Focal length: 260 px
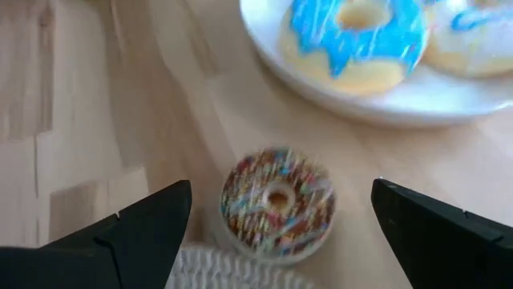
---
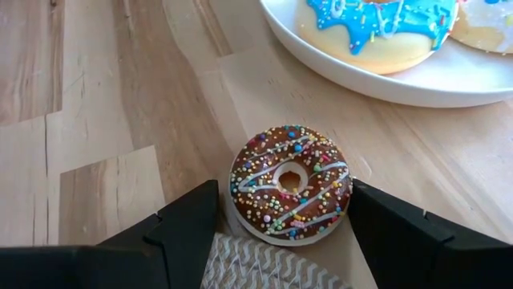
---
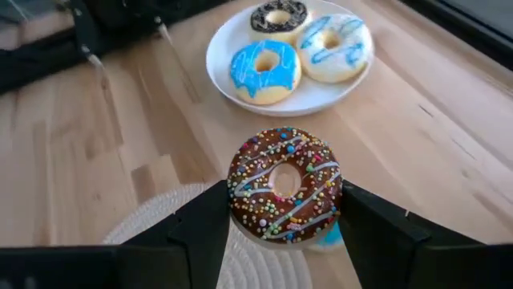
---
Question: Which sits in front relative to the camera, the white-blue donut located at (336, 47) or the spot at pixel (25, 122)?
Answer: the white-blue donut located at (336, 47)

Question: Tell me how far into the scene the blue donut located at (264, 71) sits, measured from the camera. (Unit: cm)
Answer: 28.8 centimetres

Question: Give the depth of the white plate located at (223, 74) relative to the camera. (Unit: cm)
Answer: 30.9 centimetres

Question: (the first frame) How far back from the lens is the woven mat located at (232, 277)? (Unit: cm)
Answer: 9.6 centimetres

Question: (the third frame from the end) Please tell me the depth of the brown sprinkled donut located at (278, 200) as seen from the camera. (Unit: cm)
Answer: 10.6 centimetres

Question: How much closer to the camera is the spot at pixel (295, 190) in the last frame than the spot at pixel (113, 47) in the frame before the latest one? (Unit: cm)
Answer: 6.7 centimetres

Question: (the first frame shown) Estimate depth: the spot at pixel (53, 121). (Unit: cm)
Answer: 14.6 centimetres

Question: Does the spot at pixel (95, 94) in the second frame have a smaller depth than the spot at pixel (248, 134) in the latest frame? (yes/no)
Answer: yes

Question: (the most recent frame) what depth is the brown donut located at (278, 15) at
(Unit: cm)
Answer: 33.0 centimetres

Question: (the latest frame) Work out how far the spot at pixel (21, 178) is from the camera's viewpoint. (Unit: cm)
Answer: 29.3 centimetres

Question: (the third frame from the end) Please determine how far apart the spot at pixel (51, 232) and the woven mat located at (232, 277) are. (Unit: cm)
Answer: 8.4 centimetres

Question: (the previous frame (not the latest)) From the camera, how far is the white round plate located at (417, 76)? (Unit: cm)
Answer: 13.6 centimetres

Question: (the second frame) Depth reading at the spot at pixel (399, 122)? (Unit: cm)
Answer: 12.9 centimetres

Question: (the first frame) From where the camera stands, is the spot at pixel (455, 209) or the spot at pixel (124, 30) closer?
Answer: the spot at pixel (455, 209)

